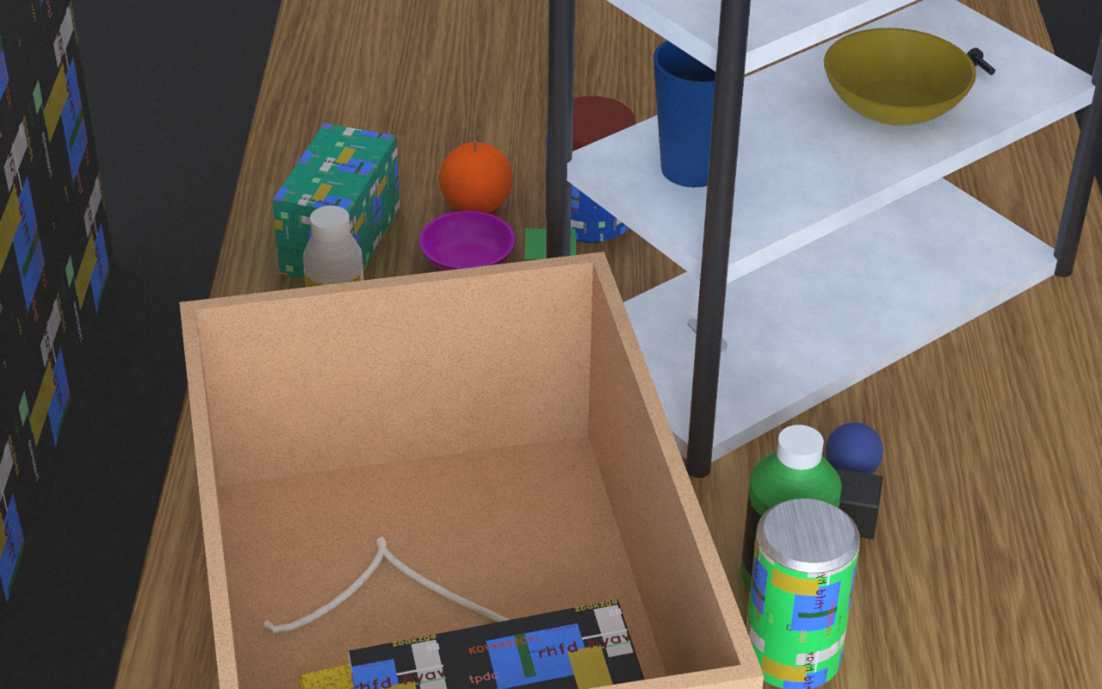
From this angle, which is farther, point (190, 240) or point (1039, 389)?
point (190, 240)

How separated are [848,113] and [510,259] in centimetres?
32.6

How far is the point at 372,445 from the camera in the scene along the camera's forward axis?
4.823 ft

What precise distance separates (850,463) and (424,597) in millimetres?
329

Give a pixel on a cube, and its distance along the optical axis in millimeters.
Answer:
[861, 499], 1415 millimeters

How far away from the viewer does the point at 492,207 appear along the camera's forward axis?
1710 mm

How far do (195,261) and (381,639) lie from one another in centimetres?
139.2

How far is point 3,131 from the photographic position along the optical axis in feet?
6.99

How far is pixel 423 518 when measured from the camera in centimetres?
143.9

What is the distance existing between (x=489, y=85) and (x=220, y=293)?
1.268 feet

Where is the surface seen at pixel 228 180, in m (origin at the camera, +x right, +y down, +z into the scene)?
(-0.456, -0.232, 2.801)

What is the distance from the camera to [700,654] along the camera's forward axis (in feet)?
4.00

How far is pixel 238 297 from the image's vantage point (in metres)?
1.37

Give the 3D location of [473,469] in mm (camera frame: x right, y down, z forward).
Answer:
(-58, 94, 1479)

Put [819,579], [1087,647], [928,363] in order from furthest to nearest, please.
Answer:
[928,363]
[1087,647]
[819,579]

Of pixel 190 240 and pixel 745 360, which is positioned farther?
pixel 190 240

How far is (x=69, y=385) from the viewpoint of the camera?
2436 millimetres

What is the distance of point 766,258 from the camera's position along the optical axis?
1.40m

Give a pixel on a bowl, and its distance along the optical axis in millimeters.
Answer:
(467, 240), 1694 millimeters
